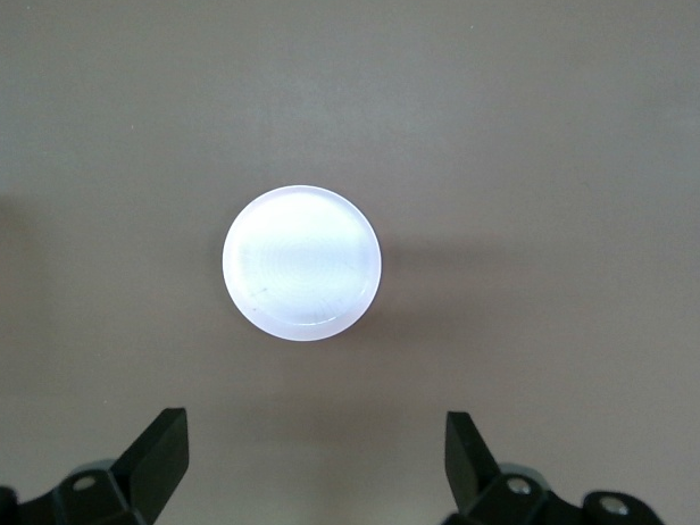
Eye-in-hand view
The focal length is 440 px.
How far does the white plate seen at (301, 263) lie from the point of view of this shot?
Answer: The camera is 20.7 inches from the white plate seen at (301, 263).
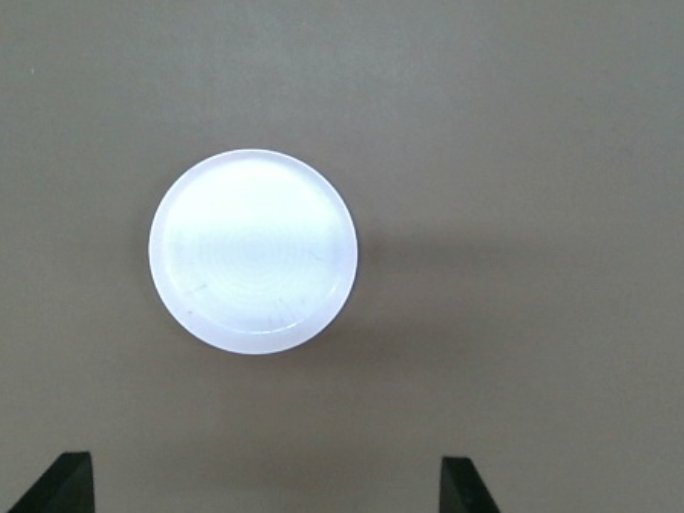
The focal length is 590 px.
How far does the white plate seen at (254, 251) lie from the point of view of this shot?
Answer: The camera is 21.0 inches from the white plate seen at (254, 251).
